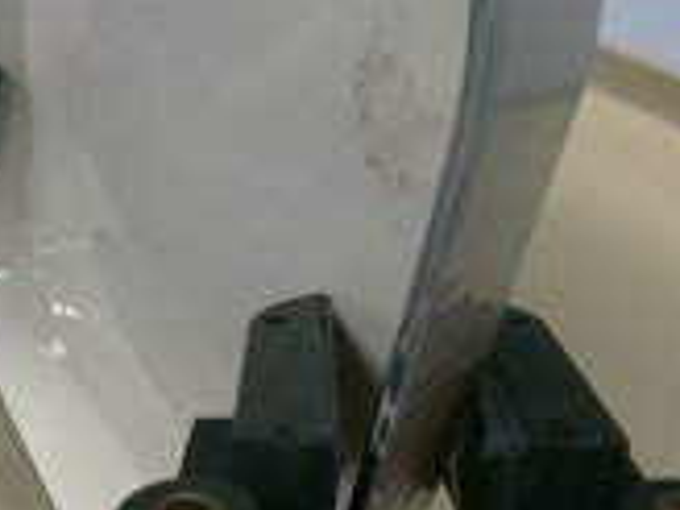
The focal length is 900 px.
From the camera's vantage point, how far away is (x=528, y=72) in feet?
0.229

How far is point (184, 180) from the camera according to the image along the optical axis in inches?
6.36

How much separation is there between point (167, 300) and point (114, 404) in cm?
2.9

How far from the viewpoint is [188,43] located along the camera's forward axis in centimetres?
15.0

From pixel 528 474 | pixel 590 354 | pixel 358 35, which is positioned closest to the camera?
pixel 528 474

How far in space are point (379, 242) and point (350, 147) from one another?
1.3 cm

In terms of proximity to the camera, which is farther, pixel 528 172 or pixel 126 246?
pixel 126 246

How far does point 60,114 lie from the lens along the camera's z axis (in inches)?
7.44

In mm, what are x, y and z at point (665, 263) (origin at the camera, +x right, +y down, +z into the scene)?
(80, 2, 224)

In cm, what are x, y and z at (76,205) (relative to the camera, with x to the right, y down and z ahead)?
(-5.6, -1.0, 19.1)

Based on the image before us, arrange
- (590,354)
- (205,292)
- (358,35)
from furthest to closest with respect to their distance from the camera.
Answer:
(590,354)
(205,292)
(358,35)

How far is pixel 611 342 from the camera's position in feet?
0.704

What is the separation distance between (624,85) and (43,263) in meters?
0.164

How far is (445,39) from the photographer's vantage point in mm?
93

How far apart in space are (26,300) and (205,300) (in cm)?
5.9

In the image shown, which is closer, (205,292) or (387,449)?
(387,449)

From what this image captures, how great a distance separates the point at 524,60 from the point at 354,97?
0.039m

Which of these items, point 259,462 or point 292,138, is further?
point 292,138

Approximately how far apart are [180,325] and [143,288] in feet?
0.045

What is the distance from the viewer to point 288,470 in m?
0.074

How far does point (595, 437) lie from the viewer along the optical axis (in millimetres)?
74

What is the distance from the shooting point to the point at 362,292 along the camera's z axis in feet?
0.349

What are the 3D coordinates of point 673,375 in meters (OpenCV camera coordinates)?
(0.076, 0.028, 0.205)
